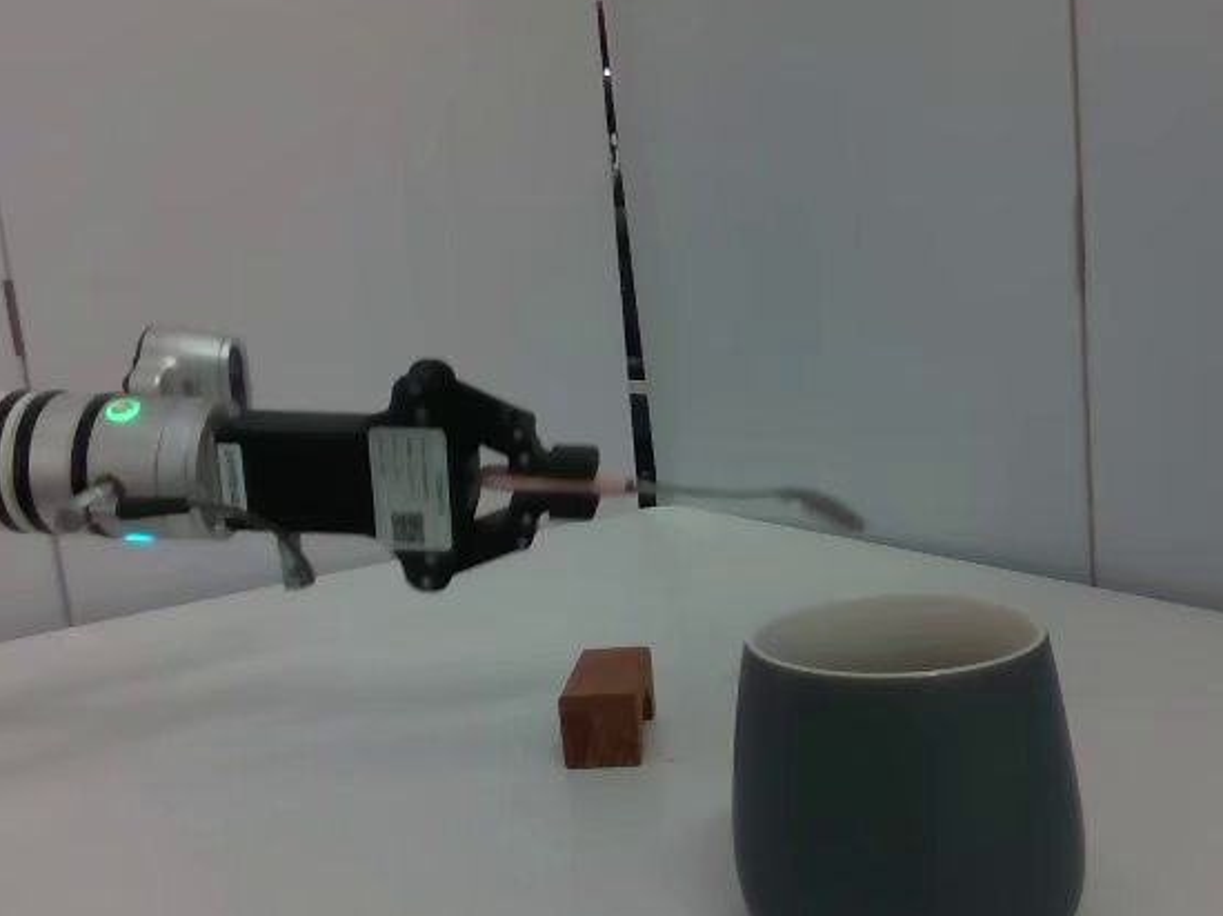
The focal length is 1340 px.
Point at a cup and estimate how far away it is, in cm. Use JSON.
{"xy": [908, 814], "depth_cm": 34.4}
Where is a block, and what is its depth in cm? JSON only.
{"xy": [605, 703], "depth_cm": 54.4}
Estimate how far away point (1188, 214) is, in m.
0.632
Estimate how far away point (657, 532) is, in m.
1.001
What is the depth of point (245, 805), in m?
0.537
